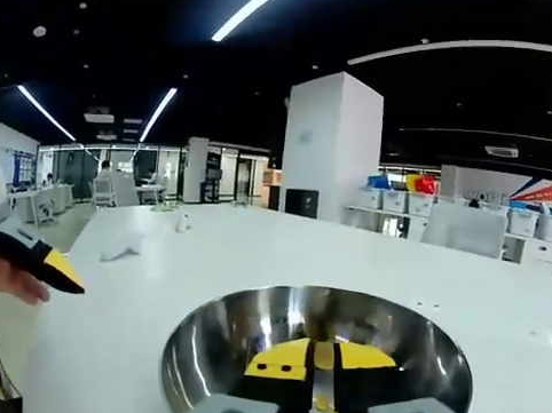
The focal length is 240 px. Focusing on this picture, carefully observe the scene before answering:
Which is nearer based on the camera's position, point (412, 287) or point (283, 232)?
point (412, 287)

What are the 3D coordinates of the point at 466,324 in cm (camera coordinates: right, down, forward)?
(28.9, 18.3, 25.5)

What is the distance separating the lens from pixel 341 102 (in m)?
2.78

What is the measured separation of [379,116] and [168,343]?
3.85m

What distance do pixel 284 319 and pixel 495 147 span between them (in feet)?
21.27

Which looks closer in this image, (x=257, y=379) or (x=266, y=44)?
(x=257, y=379)

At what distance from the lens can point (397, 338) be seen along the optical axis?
0.15m

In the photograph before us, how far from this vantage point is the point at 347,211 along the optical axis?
2.92m

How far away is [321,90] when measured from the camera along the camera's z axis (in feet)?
10.06

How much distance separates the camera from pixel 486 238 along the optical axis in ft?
2.85

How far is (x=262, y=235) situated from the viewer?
875 mm

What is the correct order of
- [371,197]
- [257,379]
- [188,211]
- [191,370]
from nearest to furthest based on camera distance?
[257,379]
[191,370]
[188,211]
[371,197]

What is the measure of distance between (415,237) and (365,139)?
166.6 cm

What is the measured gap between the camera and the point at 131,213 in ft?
3.99

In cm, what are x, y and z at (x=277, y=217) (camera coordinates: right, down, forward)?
(0.9, 6.2, 131.9)

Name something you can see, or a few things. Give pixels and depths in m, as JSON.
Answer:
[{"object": "table", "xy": [152, 257], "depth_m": 0.542}, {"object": "white pillar", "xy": [330, 144], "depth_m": 2.891}, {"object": "bowl", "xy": [403, 338], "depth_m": 0.151}]

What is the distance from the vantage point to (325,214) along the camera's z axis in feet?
9.52

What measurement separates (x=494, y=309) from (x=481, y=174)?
326.39 inches
